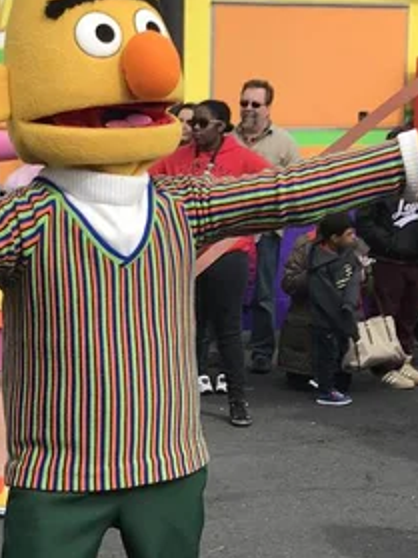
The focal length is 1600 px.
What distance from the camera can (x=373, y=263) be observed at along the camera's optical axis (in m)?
10.3

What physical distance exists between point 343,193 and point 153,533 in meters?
0.88

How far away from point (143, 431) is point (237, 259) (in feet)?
17.3

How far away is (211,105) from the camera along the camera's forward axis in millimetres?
8304

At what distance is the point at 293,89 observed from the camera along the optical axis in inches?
503

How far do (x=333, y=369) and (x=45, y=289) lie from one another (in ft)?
19.9

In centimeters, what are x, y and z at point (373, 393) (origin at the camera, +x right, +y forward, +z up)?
(99, 974, -69)

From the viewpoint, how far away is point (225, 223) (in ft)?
12.1

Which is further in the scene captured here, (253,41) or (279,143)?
(253,41)

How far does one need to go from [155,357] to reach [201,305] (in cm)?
514

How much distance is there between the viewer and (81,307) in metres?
3.44

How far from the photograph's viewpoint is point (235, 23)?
12.6 meters

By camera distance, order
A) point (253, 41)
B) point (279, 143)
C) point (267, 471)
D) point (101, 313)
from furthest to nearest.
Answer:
point (253, 41)
point (279, 143)
point (267, 471)
point (101, 313)

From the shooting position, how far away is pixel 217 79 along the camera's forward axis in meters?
12.6

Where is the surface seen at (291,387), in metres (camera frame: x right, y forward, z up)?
(0.50, 9.81, -0.66)

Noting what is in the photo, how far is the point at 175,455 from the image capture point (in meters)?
3.52

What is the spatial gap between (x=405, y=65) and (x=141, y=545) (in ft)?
33.9

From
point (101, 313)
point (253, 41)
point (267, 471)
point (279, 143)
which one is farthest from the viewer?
point (253, 41)

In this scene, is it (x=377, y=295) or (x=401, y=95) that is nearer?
(x=401, y=95)

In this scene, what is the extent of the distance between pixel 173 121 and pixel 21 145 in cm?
35

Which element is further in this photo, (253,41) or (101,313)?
(253,41)

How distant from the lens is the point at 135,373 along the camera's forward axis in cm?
348

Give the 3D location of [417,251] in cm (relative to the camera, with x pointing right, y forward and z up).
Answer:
(130, 1014, 17)
